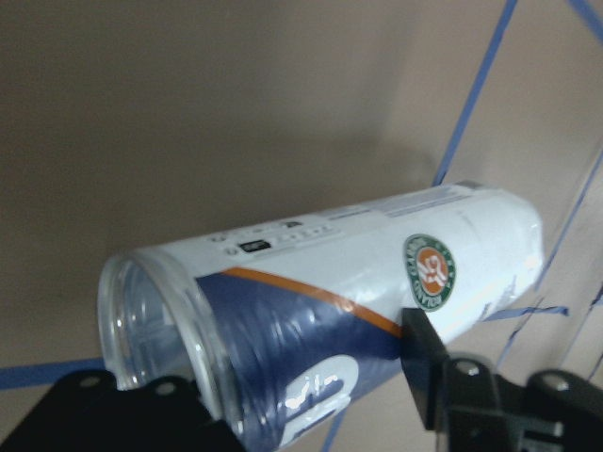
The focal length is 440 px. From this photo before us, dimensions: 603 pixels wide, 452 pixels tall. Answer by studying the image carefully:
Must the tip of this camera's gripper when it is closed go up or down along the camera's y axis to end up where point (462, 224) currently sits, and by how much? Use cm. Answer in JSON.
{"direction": "up", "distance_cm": 3.8}

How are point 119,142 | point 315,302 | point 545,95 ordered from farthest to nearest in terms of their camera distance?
point 545,95
point 119,142
point 315,302

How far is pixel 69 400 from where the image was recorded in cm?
9.3

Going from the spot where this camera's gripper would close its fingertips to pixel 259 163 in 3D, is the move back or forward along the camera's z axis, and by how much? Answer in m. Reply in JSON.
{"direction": "forward", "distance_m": 0.030}

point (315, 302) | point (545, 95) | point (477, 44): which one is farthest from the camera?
point (545, 95)

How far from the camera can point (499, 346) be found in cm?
45.4

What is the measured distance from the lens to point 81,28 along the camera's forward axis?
13.2 cm

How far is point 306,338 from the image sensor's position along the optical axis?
0.404 feet

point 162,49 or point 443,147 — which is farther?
point 443,147

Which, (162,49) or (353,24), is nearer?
(162,49)

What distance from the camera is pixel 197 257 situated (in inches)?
4.91

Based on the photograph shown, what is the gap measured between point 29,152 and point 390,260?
0.121 meters

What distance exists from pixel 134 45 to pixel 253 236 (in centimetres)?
7.3

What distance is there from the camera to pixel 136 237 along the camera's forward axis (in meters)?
0.170

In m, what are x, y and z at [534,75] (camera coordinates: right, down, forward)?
(0.148, -0.097, 0.288)

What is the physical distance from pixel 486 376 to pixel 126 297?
0.108 m

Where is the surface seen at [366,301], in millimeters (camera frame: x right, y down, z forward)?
(18, 24, 138)

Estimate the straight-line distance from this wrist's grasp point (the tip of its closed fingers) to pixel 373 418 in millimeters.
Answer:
226

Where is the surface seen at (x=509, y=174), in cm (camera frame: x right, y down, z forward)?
(14.5, -3.6, 32.0)

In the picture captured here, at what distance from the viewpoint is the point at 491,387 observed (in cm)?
10.2

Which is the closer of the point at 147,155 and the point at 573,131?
the point at 147,155

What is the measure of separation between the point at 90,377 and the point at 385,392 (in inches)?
11.11

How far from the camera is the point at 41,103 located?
13.4cm

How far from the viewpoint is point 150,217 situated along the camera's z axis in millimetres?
170

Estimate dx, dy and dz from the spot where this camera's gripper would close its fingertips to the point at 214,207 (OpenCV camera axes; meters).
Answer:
(-0.051, -0.046, 0.026)

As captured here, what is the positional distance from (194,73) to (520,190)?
0.905ft

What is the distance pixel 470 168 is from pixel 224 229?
0.573 ft
